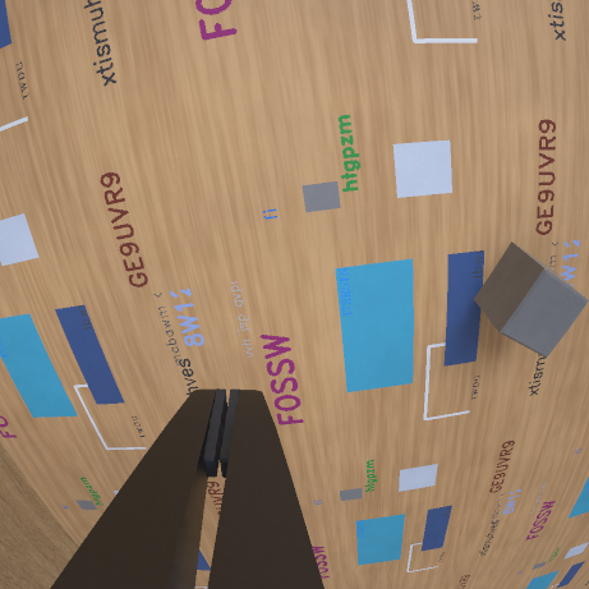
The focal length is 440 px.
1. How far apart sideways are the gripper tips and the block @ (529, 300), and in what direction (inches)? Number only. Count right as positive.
+5.0
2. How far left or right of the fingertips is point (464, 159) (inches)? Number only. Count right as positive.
+3.9
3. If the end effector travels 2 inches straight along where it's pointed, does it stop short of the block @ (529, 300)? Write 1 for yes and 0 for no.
1
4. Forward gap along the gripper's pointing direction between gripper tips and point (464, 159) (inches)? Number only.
5.4
